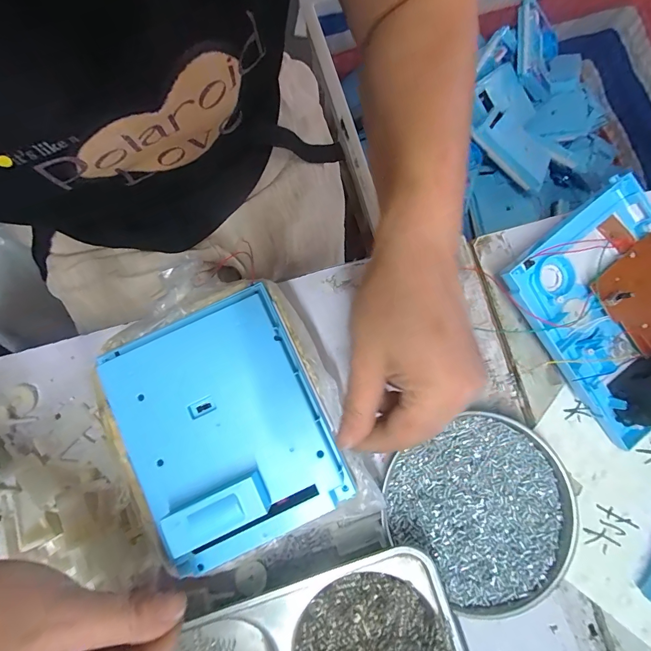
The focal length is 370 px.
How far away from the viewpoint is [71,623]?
165 millimetres

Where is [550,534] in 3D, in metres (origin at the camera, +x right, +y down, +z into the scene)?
(0.165, 0.153, 0.269)

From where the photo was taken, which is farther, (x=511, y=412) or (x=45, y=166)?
(x=511, y=412)

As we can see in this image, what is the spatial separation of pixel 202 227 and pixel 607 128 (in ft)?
3.878

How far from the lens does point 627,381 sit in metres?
0.273

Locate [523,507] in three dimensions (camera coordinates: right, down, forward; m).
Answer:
(0.149, 0.137, 0.277)

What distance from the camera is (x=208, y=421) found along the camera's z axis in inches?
9.53

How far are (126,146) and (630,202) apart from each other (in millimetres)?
356

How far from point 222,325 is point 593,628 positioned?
1.153 ft

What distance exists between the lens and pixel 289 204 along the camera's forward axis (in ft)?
1.337

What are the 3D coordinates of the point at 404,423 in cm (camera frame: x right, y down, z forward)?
(4.1, 5.0, 18.9)

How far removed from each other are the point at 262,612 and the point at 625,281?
352 mm

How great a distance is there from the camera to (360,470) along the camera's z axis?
0.255m

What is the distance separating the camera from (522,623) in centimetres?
27.6

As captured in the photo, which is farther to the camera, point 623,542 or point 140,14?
point 623,542

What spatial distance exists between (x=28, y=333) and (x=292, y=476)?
0.597 metres

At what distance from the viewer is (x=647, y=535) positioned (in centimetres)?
27.3

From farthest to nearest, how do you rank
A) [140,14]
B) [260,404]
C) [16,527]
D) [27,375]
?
[27,375] > [16,527] > [260,404] > [140,14]

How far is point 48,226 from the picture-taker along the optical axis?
1.189 feet

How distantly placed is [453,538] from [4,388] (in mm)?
377

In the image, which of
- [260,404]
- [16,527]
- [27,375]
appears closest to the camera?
[260,404]

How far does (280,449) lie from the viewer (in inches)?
9.40

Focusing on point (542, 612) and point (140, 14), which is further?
point (542, 612)
